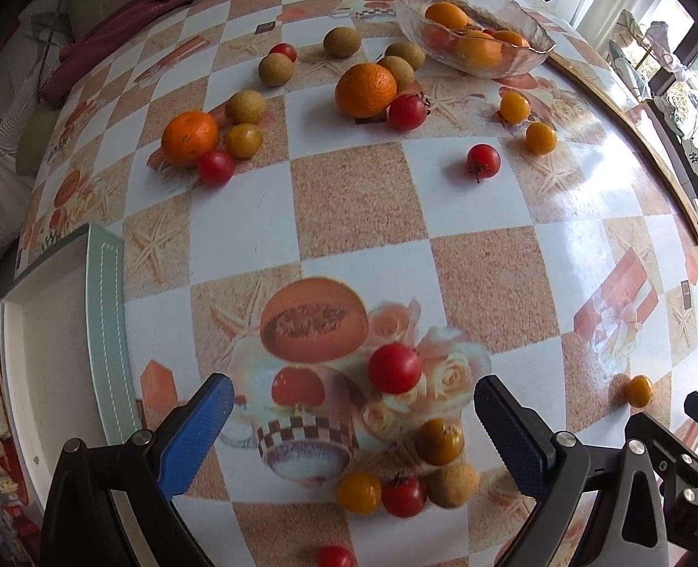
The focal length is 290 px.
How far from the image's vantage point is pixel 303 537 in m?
0.12

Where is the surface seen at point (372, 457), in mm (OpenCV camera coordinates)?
(11, 85, 123)

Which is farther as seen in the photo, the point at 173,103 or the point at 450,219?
the point at 173,103

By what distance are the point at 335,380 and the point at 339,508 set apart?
73 mm

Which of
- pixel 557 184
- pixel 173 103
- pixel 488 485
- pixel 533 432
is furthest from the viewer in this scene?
pixel 173 103

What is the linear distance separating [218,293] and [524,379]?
168mm

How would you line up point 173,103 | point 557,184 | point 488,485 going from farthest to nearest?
point 173,103, point 557,184, point 488,485

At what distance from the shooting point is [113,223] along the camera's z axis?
6.32 inches

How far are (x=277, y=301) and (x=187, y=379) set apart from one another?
0.228 feet

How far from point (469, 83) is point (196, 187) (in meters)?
0.20

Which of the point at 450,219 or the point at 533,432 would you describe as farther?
the point at 450,219

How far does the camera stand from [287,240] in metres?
0.15

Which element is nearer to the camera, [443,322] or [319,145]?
[443,322]

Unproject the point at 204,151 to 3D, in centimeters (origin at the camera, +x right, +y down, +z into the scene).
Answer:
(-8.7, -7.9, 14.5)

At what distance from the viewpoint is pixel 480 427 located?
12.2 cm

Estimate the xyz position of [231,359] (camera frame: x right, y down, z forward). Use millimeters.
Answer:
(-61, 39, 137)

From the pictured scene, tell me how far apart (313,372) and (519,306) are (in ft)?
0.36

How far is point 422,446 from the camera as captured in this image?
11.1 centimetres

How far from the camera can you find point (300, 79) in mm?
172

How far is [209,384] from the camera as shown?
96 millimetres

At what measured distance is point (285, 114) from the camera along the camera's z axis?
0.17 m

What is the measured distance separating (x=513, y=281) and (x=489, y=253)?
0.02 meters

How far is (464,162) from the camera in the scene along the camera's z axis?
0.15 metres
